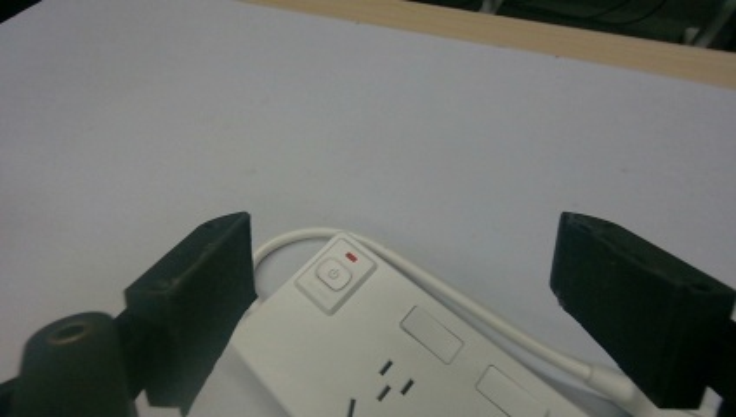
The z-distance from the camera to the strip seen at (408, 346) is 7.1 inches.
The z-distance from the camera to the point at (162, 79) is 14.3 inches.
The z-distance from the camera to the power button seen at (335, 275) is 8.0 inches.
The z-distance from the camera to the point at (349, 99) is 12.9 inches.
